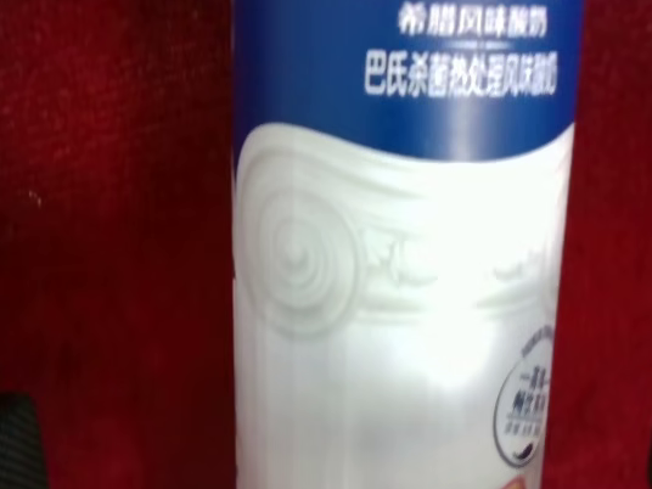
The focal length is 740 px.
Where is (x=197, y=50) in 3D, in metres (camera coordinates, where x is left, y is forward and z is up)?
(0.022, 0.127, 0.033)

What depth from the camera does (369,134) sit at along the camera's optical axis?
0.09 m

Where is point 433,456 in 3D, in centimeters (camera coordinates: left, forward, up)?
(-1.4, 9.7, -2.8)

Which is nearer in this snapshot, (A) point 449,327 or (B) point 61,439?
(A) point 449,327

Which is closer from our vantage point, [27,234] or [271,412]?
[271,412]

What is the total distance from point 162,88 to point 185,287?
0.120 ft

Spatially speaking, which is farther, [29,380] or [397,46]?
[29,380]

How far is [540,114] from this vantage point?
0.09 m

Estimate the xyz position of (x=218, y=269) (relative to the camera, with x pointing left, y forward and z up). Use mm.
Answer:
(20, 138, -5)

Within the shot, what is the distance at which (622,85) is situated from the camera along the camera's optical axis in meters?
0.13

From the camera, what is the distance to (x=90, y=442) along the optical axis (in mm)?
148

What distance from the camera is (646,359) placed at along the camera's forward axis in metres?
0.14

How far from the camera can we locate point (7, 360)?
0.14 m

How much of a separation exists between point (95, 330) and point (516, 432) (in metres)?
0.08

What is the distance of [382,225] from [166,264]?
61 mm

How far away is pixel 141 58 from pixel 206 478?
83mm

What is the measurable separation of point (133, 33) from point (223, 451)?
8.2 cm

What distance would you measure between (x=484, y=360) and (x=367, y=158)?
1.20 inches

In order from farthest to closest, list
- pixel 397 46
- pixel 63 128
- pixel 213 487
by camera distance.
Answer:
pixel 213 487, pixel 63 128, pixel 397 46

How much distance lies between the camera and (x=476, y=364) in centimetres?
9.5

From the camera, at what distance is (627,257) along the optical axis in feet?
0.45

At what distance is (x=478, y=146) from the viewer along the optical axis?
88 millimetres

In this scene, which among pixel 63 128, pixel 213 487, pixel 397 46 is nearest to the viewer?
pixel 397 46
